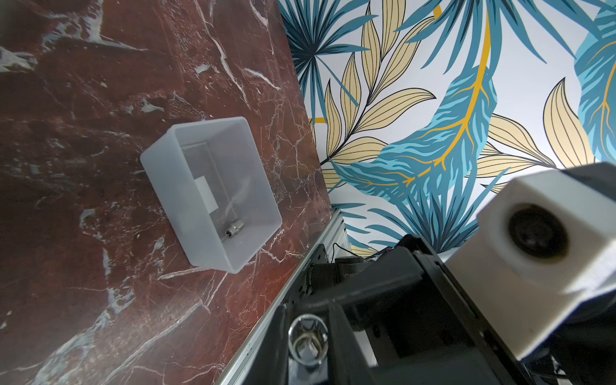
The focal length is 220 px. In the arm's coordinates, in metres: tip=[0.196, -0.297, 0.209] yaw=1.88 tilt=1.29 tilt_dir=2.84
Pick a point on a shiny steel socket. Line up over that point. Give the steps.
Shiny steel socket: at (307, 337)
Going straight down, the gripper lands at: (94, 307)
Offset right in the image ≈ -0.020 m (measured in the arm's xy plane; from this camera angle, the point appears right of the landing spot)
Offset up in the image ≈ -0.006 m
Image right, in the arm's axes = (cos(yaw), sin(yaw)) = (cos(1.88), sin(1.88)) = (-0.304, 0.953)
Image up, in the arm's axes = (-sin(yaw), cos(yaw)) = (-0.953, -0.304)
Move = offset right · image right + offset up · image up = -0.020 · (-0.304, 0.953) + (-0.006) · (-0.953, -0.304) = (0.012, -0.017) m
Target = tip + move = (0.196, -0.297) + (0.012, -0.017) = (0.208, -0.314) m
Length of the move = √(0.012² + (-0.017)²) = 0.021 m
Lined up before the move (within 0.02 m)? 0.021 ≥ 0.02, so no
